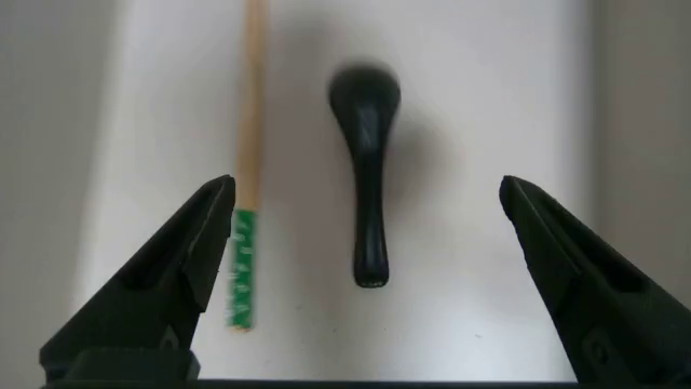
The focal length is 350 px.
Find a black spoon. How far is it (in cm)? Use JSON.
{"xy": [363, 90], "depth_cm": 22.7}
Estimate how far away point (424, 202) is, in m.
0.231
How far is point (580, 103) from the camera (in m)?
0.221
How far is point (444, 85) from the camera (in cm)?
23.7
